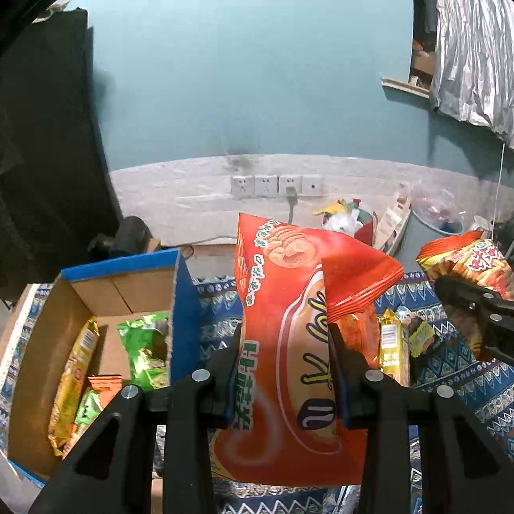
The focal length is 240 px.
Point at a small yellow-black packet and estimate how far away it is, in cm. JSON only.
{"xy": [81, 343], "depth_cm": 23.5}
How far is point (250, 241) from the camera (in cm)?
11.4
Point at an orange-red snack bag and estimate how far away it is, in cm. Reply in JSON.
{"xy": [299, 279], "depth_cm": 9.9}
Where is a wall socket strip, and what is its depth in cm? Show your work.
Pixel: (244, 186)
Endpoints: (230, 187), (322, 184)
Apparent size = √((322 - 230)² + (187 - 184)²) = 92 px
Physical size ≈ 32.3 cm
Depth = focal length × physical size / apparent size = 240 × 32.3 / 92 = 84.3 cm
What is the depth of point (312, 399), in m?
0.08
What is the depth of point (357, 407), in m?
0.07
